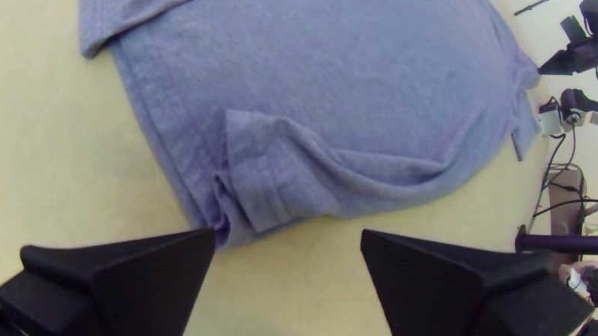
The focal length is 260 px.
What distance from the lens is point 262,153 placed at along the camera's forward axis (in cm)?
13.7

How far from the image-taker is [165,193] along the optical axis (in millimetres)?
138

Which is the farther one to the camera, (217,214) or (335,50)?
(335,50)

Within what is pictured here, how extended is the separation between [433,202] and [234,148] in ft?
0.597

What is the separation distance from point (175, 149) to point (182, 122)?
1.7cm

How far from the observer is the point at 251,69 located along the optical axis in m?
0.164

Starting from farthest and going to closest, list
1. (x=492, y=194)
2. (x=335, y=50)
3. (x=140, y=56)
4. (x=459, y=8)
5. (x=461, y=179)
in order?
(x=459, y=8) > (x=492, y=194) > (x=461, y=179) > (x=335, y=50) > (x=140, y=56)

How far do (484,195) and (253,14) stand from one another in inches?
12.12

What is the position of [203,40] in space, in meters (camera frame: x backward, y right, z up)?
(-0.154, -0.065, 0.088)

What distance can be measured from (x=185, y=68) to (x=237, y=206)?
0.312ft

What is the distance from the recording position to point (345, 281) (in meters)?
0.175

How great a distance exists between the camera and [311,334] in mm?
161

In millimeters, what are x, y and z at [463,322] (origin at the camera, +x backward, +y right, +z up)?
(-46, 41, -38)

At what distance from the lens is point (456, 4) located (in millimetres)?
295

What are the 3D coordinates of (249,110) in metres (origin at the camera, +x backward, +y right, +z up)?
(-0.160, -0.031, 0.037)

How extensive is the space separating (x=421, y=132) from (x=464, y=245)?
135 mm

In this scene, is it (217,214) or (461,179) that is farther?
(461,179)

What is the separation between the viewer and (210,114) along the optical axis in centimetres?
15.1

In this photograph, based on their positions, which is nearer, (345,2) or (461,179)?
(345,2)

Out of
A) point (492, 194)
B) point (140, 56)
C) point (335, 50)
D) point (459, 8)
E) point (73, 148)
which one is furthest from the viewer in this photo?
point (459, 8)

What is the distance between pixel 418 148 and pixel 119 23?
0.252m

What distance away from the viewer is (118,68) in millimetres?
131

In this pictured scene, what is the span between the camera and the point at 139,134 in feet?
0.442
